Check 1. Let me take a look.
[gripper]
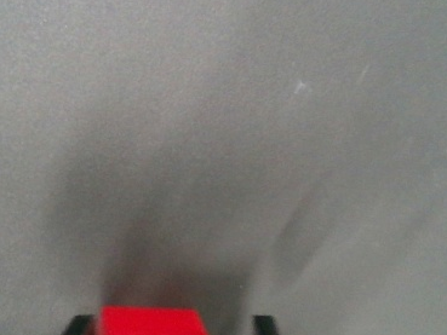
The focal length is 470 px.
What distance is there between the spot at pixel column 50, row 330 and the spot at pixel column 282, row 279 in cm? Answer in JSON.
{"answer_cm": 8.4}

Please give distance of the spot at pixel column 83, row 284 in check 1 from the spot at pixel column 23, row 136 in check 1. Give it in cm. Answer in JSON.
{"answer_cm": 5.3}

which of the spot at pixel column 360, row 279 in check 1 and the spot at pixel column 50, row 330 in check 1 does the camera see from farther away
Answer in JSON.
{"answer": "spot at pixel column 360, row 279 in check 1"}

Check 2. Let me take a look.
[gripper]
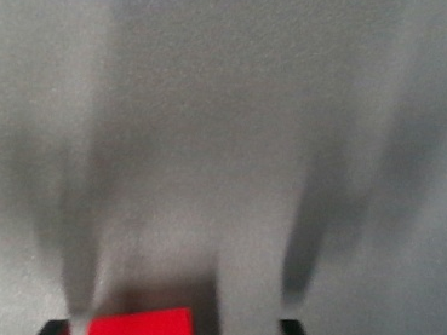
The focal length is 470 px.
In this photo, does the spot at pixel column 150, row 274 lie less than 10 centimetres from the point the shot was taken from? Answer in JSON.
{"answer": false}

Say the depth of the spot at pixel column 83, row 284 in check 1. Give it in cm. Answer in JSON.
{"answer_cm": 15.2}

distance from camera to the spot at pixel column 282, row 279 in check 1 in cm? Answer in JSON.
{"answer_cm": 17.4}

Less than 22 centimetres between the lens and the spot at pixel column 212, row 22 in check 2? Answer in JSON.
{"answer": true}

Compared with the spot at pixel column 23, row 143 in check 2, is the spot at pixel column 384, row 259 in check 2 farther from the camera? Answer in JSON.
{"answer": true}

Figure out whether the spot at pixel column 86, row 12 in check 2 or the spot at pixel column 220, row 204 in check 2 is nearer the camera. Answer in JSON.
{"answer": "spot at pixel column 86, row 12 in check 2"}

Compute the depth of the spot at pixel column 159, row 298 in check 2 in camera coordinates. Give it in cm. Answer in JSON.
{"answer_cm": 15.4}

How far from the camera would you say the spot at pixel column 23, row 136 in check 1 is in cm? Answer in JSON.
{"answer_cm": 13.8}

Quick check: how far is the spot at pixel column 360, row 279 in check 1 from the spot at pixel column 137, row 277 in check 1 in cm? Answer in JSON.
{"answer_cm": 8.7}

